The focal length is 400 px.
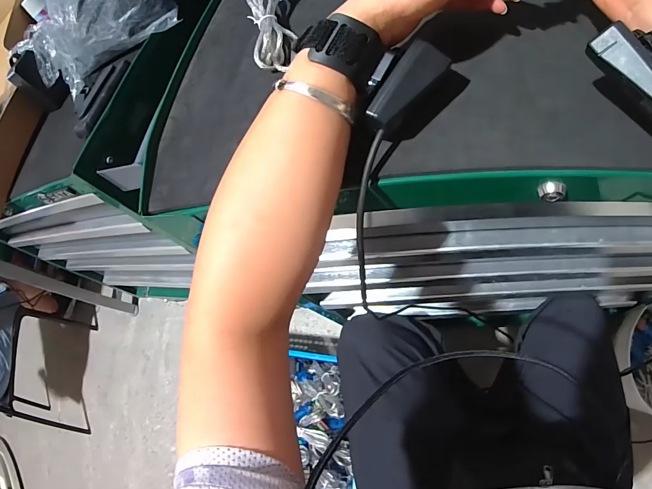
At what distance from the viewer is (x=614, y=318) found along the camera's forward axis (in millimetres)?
759

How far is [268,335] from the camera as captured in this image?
0.24 m

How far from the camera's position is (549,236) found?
35.7 centimetres

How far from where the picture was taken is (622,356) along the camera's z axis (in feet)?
1.97

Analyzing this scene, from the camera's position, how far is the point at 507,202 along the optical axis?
0.938 ft

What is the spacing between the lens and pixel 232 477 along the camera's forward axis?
0.17 m

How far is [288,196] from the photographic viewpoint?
22.7 centimetres

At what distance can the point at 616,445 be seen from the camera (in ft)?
1.14

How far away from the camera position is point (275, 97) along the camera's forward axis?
0.24 meters
